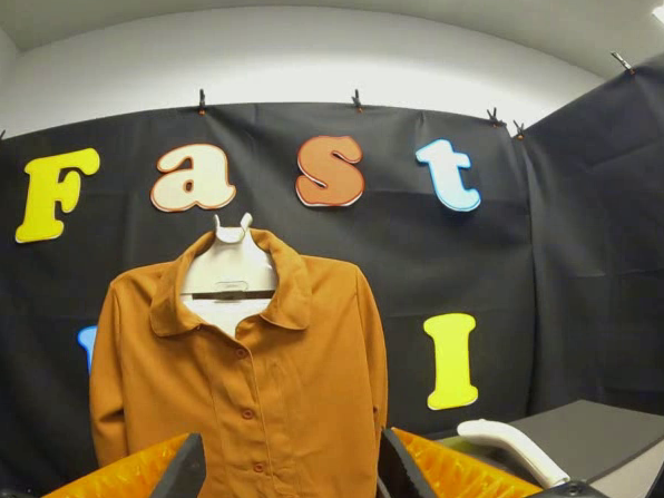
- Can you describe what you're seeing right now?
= An orange-brown buttoned shirt hangs on a white form in front of a black backdrop decorated with colorful letters.
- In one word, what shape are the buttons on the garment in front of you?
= Round
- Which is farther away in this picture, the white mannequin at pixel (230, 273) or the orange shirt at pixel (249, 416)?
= white mannequin
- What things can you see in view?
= A shirt on a white form, colorful letters, a black backdrop, clips, a curved white object and parts of a gripper.
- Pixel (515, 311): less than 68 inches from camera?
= Yes.
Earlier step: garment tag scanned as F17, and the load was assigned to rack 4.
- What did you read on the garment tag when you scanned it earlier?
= The tag read F17.
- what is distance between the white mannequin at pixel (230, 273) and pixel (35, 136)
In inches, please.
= 44.2
